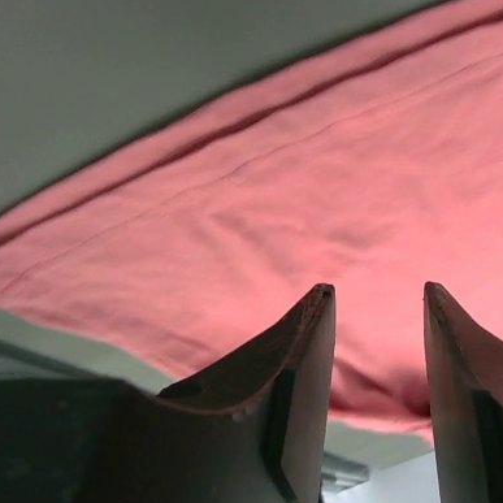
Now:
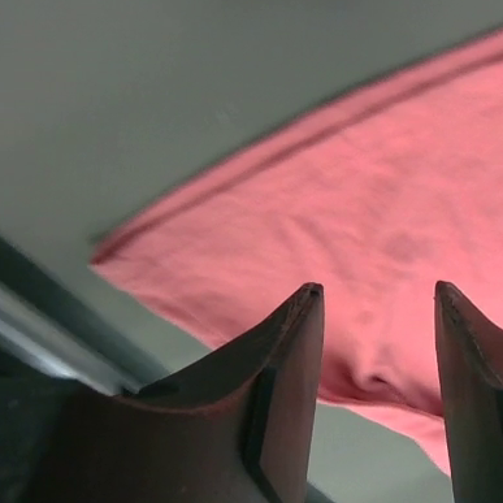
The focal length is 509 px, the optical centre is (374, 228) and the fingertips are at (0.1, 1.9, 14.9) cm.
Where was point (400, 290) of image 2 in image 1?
[355, 275]
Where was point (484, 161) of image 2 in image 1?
[464, 141]
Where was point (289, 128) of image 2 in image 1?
[198, 114]
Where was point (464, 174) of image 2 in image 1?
[437, 156]
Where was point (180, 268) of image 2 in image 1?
[62, 278]
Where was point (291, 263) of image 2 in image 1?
[215, 261]
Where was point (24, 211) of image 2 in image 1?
out of view
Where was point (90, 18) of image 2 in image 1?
out of view
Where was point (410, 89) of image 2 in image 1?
[373, 60]
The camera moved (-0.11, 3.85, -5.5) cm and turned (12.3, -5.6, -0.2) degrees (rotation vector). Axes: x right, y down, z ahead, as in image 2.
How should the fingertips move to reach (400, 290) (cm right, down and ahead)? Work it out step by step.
Match in image 1: (355, 275)
Lens distortion: small
With the camera's turn undone = (355, 275) rotated by (-12.3, 5.6, 0.2) degrees = (405, 389)
Disparity in y = 389 − 290 = 99 px
Pixels from centre = 389 − 228 = 161 px
Depth = (focal length × move down − pixels from centre × move ahead) / disparity = (509 × 3.85 − 161 × (-5.5)) / 99 = (1959.65 − (-885.5)) / 99 = 2845.15 / 99 = 28.7 cm
Right of the camera = (x − centre x) × depth / focal length = (400 − 374) × 28.7 / 509 = 1.5 cm
Down from the camera = (y − centre y) × depth / focal length = (290 − 228) × 28.7 / 509 = 3.5 cm
Offset = (right, down, depth) − fingertips = (1.5, 3.5, 28.7) − (0.1, 1.9, 14.9) = (1.4, 1.6, 13.8) cm
Between the fingers? no
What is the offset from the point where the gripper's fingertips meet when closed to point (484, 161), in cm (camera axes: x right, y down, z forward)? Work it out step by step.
Match in image 1: (464, 141)
Lens distortion: small
With the camera's turn undone = (464, 141) rotated by (-12.3, 5.6, 0.2) degrees = (515, 251)
Disparity in y = 251 − 161 = 90 px
Pixels from centre = 251 − 228 = 23 px
Depth = (focal length × move down − pixels from centre × move ahead) / disparity = (509 × 3.85 − 23 × (-5.5)) / 90 = (1959.65 − (-126.5)) / 90 = 2086.15 / 90 = 23.2 cm
Right of the camera = (x − centre x) × depth / focal length = (484 − 374) × 23.2 / 509 = 5.0 cm
Down from the camera = (y − centre y) × depth / focal length = (161 − 228) × 23.2 / 509 = -3.1 cm
Offset = (right, down, depth) − fingertips = (5.0, -3.1, 23.2) − (0.1, 1.9, 14.9) = (4.9, -5.0, 8.3) cm
Between the fingers? no
